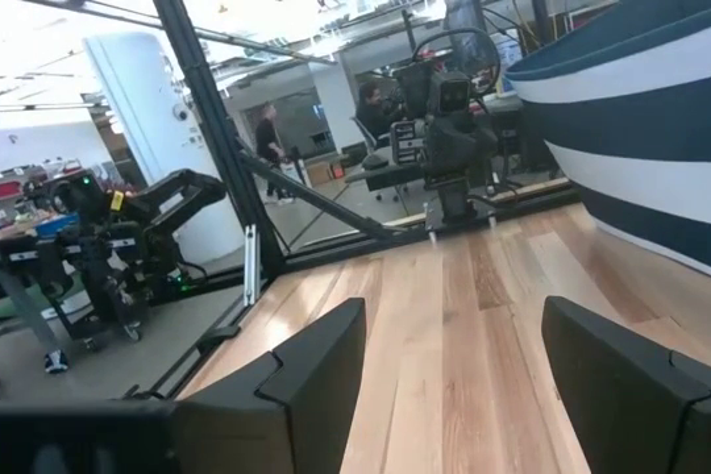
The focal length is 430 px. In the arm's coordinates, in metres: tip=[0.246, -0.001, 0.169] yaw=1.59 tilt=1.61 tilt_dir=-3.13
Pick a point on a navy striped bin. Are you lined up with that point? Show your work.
Navy striped bin: pixel (677, 96)
Where the gripper would land, going straight down: below the image
Offset right in the image ≈ 0.184 m
Offset up in the image ≈ 0.220 m
Image right, in the arm's axes = (cos(yaw), sin(yaw)) = (cos(1.59), sin(1.59)) = (-0.019, 1.000)
Image up, in the arm's axes = (-sin(yaw), cos(yaw)) = (-1.000, -0.019)
Move = offset right × image right + offset up × image up = 0.184 × (-0.019, 1.000) + 0.220 × (-1.000, -0.019) = (-0.223, 0.180) m
Goal = tip + move = (0.246, -0.001) + (-0.223, 0.180) = (0.023, 0.179) m
Length of the move = √((-0.223)² + 0.180²) = 0.287 m
Lined up (within 0.02 m)? 0.287 ≥ 0.02, so no
